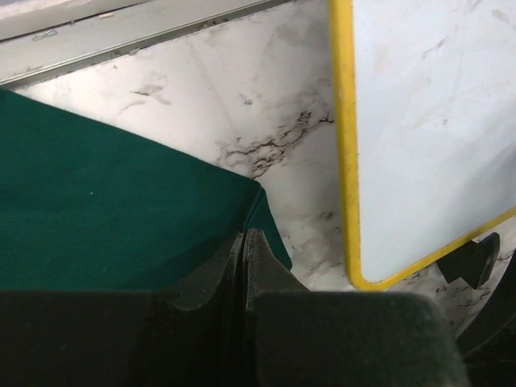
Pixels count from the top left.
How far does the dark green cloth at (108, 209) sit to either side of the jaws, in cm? left: 6.5
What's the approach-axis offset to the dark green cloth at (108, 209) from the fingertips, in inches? 0.4
